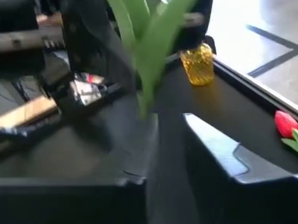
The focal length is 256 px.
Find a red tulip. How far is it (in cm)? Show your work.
Pixel: (286, 125)
Opposite edges: (277, 131), (292, 116)
Apparent size = √((292 − 277)² + (131 − 116)²) = 21 px
Physical size ≈ 3.4 cm
Distance from the camera = focal length × physical size ÷ apparent size = 256 × 3.4 ÷ 21 = 41.4 cm
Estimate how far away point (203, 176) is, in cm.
8.0
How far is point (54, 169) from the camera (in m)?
0.540
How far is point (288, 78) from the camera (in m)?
1.683
